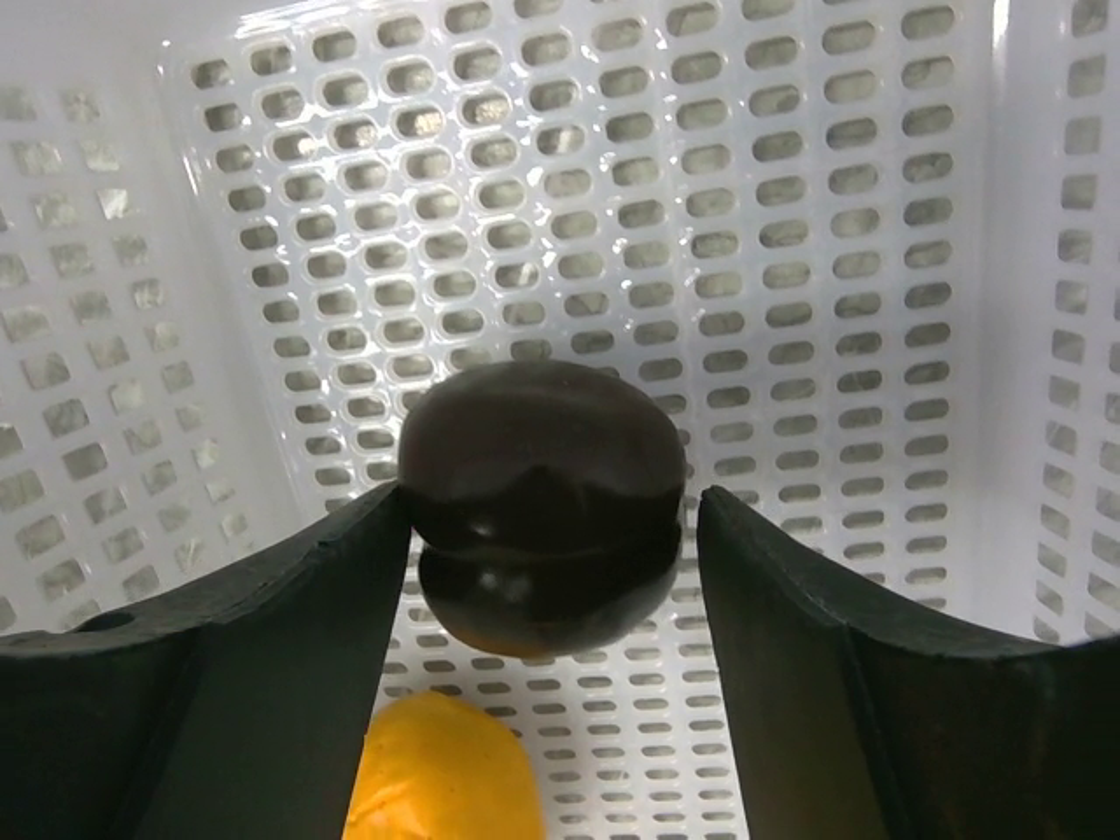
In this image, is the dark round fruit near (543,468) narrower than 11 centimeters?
yes
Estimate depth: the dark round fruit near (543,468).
The dark round fruit near (543,468) sits about 132 millimeters away.
